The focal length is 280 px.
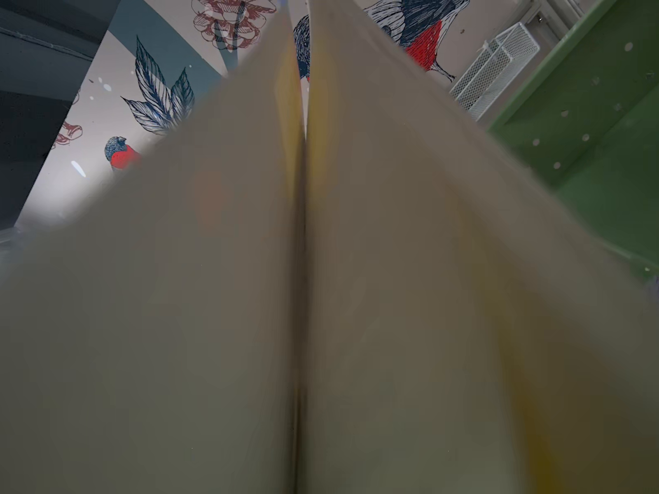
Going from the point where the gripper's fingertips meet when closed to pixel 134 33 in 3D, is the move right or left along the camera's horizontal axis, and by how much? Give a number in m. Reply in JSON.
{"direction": "left", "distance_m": 0.380}

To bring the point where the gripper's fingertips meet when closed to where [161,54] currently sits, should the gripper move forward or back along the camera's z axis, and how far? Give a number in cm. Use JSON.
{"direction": "forward", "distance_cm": 46.8}

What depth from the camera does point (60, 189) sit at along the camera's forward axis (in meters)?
0.663

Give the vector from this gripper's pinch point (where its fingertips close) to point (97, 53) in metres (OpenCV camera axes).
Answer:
(-0.459, -0.403, 0.480)

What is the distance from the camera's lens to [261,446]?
0.232 feet

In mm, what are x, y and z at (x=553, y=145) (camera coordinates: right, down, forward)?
(207, -87, 238)

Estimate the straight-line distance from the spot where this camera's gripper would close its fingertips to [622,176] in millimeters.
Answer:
312

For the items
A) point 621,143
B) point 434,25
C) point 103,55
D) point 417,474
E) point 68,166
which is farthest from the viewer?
point 68,166

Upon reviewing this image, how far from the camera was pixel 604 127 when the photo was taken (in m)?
0.228

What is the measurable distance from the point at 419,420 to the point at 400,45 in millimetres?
607

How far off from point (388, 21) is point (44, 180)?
0.793 meters

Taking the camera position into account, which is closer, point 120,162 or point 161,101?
point 161,101

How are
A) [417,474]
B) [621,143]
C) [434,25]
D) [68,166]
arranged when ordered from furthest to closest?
[68,166], [434,25], [621,143], [417,474]

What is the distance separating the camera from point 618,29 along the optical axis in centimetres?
20.1

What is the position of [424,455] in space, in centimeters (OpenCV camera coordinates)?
(2.7, 5.6, 7.8)

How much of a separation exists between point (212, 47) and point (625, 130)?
642 millimetres

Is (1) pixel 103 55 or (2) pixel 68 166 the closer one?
(1) pixel 103 55

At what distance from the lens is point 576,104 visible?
22.3cm

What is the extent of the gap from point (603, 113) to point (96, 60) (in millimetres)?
816

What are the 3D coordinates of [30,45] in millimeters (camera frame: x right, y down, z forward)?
(-1856, -1176, 1872)

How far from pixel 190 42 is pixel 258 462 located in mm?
687

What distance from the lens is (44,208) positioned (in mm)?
680

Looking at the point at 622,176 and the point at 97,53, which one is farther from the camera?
the point at 97,53

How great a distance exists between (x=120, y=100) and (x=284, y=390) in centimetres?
73.6

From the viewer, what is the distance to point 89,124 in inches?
24.28

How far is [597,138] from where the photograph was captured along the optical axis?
231 mm

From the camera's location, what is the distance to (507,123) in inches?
9.20
